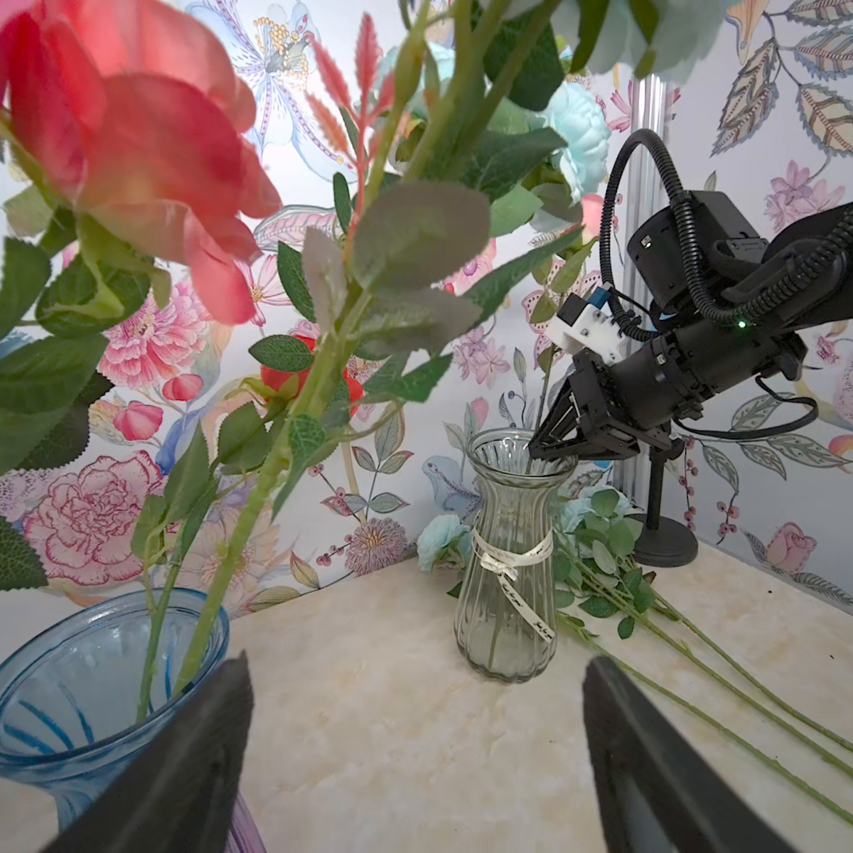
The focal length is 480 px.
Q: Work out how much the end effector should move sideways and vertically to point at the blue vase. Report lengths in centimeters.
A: Just 16.3 centimeters left and 12.6 centimeters down.
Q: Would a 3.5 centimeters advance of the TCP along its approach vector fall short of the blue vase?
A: yes
